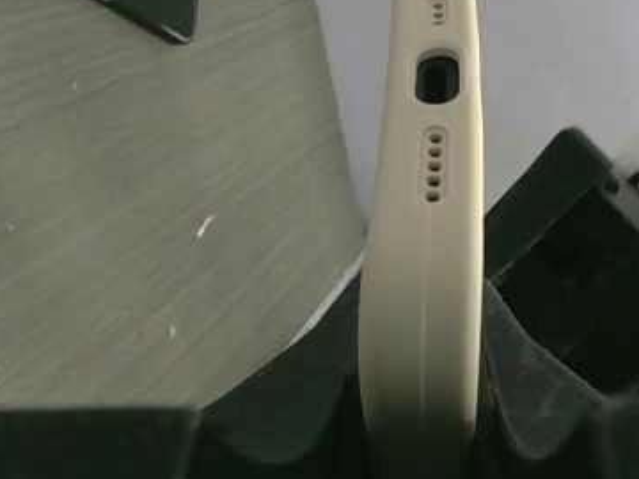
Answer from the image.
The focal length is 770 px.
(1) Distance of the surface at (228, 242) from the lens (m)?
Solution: About 0.671 m from the camera.
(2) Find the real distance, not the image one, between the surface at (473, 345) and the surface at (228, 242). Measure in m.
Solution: Approximately 0.598 m.
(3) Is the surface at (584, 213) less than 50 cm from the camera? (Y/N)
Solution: Y
